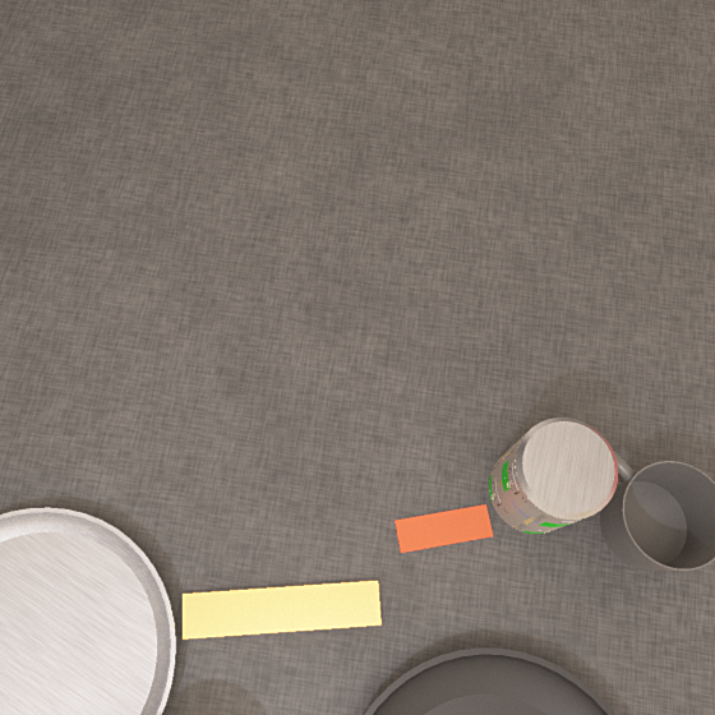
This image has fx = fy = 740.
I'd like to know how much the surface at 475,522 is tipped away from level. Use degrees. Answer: 0
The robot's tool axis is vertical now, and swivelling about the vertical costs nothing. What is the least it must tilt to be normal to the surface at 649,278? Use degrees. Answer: 0
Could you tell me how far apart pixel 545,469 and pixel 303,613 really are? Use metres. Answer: 0.226
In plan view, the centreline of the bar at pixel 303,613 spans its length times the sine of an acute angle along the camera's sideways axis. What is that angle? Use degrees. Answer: 82
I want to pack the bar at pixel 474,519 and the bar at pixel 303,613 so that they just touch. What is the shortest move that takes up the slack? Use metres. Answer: 0.029
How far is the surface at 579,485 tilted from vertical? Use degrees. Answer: 90
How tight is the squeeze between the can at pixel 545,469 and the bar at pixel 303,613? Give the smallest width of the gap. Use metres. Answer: 0.114
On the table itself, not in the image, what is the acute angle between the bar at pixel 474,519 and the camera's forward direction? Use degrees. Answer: 76
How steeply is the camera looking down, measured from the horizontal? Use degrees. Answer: 71
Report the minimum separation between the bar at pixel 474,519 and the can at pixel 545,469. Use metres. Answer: 0.005
